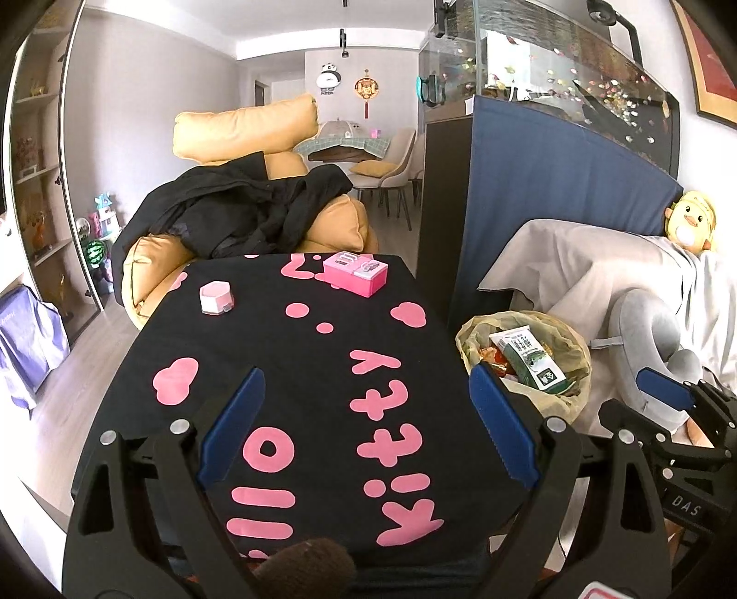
1. At which pixel can you see any table, and how far away, in centimetres? Don't guess: give "can't see it" if it isn't shown.
(295,360), 38.0 cm
2. Locate a pink box and estimate the distance from the camera (centimetres). Don't guess: give "can't see it" if it isn't shown.
(355,272), 51.9 cm
